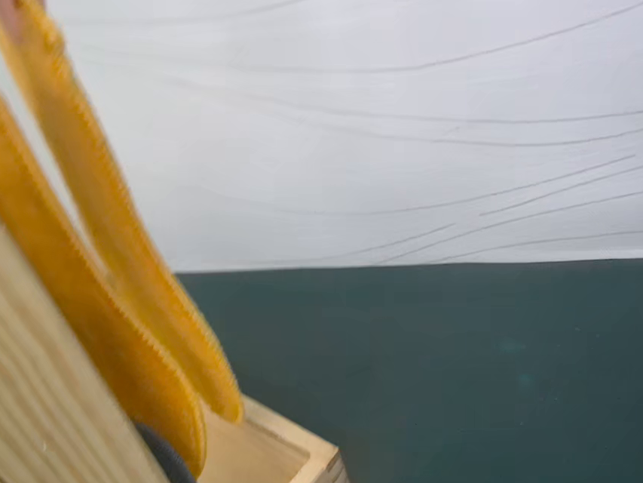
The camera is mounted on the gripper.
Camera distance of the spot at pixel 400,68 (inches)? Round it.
20 in
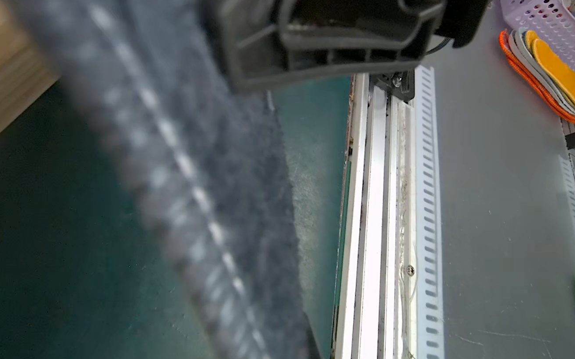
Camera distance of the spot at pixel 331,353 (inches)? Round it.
10 in
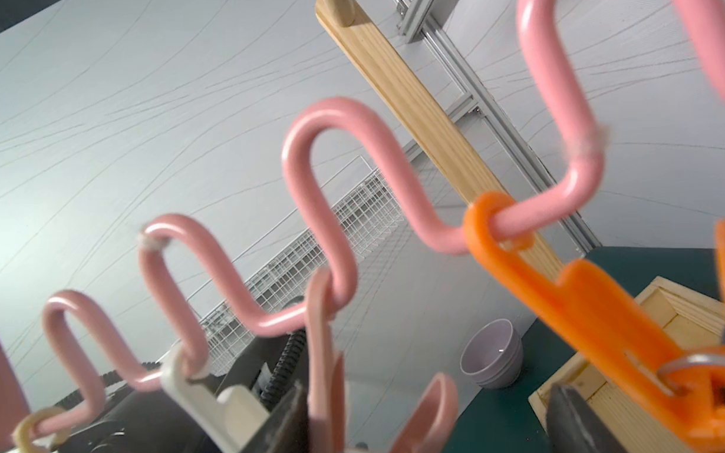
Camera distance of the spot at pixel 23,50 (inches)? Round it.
26 in
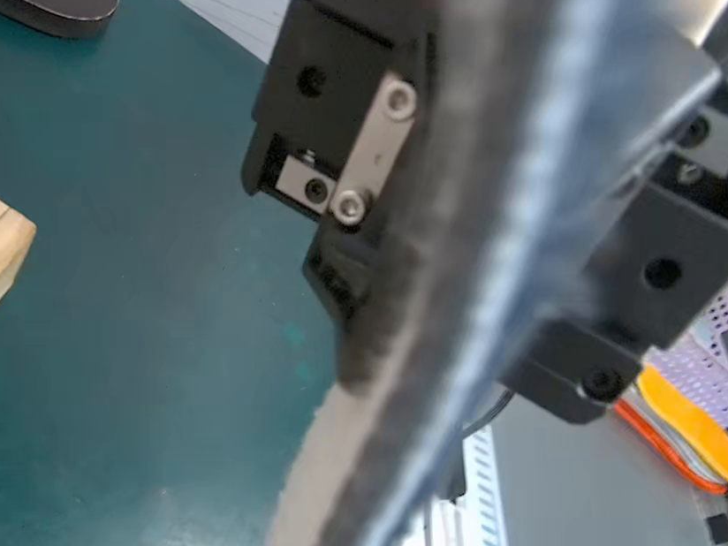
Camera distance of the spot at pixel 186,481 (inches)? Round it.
13 in
